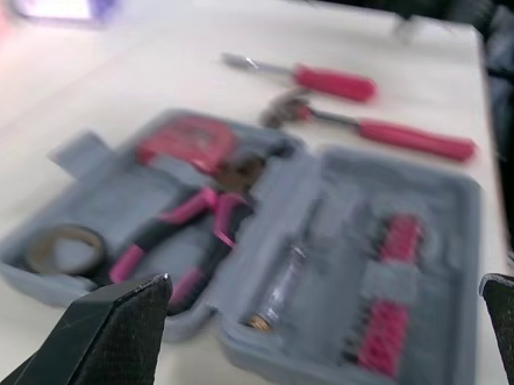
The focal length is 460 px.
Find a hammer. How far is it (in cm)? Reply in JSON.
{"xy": [290, 108], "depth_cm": 41.9}
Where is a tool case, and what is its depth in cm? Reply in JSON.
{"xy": [372, 333], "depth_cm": 22.1}
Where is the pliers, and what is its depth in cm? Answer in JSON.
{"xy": [226, 199], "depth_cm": 29.0}
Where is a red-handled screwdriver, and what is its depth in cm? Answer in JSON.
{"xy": [351, 86], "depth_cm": 45.2}
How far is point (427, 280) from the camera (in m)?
0.26
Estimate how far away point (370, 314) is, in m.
0.23
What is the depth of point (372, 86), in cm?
45.1
